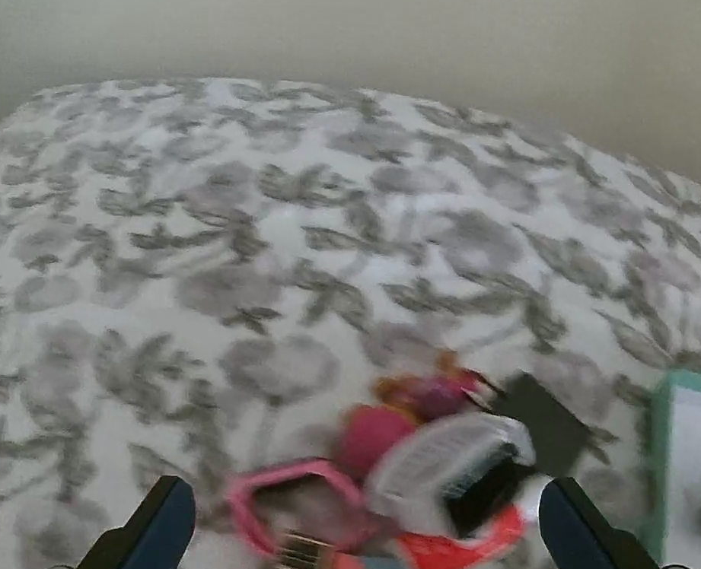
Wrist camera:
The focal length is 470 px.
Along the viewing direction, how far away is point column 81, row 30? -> I'd estimate 21.1 in.
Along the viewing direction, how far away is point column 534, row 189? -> I'd estimate 14.0 in.
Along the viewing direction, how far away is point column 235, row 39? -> I'd estimate 19.5 in.
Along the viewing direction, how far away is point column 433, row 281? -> I'd estimate 11.6 in.
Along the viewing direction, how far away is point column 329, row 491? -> I'd estimate 8.4 in.
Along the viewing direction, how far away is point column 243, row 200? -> I'd estimate 14.1 in.
